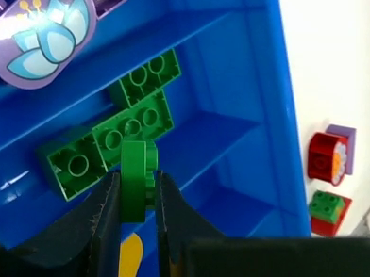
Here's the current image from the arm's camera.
| the point at (x=341, y=190) depth (from camera) | 0.560 m |
| the point at (x=296, y=210) depth | 0.301 m |
| the green bricks @ (x=124, y=134) camera range | 0.242 m |
| d(the blue tray @ (x=270, y=49), the green bricks @ (x=124, y=134)) | 0.106 m |
| the blue tray @ (x=270, y=49) distance from viewpoint | 0.229 m |
| sensor-to-point at (x=244, y=102) distance | 0.269 m |
| camera range to the point at (x=275, y=22) | 0.220 m |
